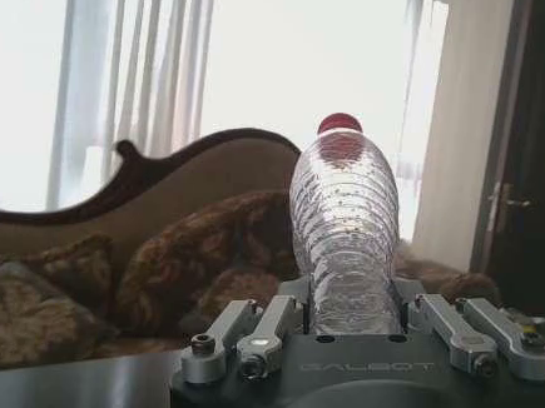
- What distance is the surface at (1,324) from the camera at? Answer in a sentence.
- The camera depth at the surface at (1,324) is 4.0 feet.
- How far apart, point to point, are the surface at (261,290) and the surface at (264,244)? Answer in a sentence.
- As the crow flies, the surface at (261,290) to the surface at (264,244) is 0.7 feet.
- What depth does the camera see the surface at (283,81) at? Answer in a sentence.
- The distance from the camera to the surface at (283,81) is 8.8 feet.
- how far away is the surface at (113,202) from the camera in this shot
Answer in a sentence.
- The distance between the lens and the surface at (113,202) is 5.7 feet.
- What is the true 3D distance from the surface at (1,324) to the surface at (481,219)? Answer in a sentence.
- From the surface at (1,324) to the surface at (481,219) it is 6.4 feet.
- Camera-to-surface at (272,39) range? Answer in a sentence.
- The camera sees the surface at (272,39) at a depth of 8.5 feet.
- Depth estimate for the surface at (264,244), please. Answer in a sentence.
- The picture puts the surface at (264,244) at a depth of 5.6 feet.
